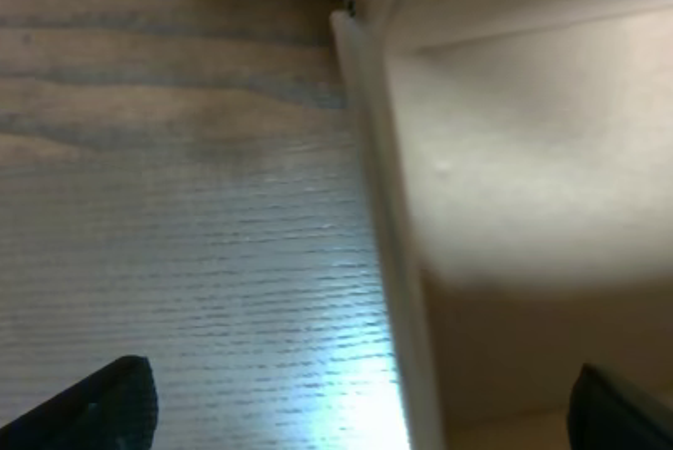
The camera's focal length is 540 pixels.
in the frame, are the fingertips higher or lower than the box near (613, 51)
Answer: lower
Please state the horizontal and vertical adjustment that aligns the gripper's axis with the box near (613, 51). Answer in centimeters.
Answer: right 8.0, then up 3.8
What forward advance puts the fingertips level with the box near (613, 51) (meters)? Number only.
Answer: 0.102
